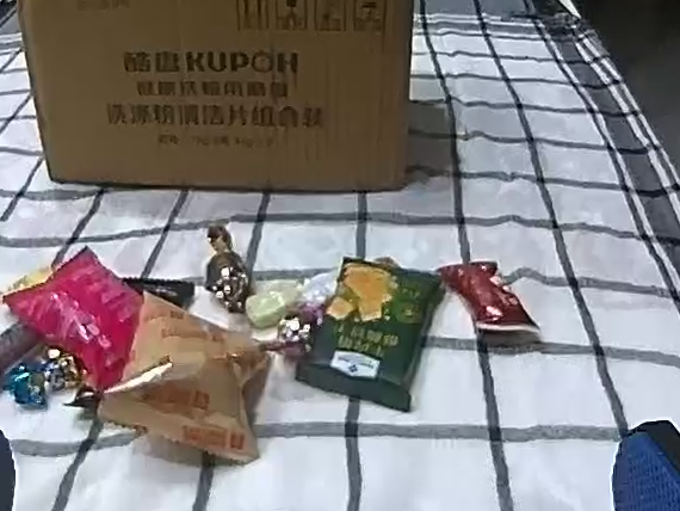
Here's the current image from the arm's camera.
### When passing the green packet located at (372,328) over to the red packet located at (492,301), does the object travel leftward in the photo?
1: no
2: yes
1

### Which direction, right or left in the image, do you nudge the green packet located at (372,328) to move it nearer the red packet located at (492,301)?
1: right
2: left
1

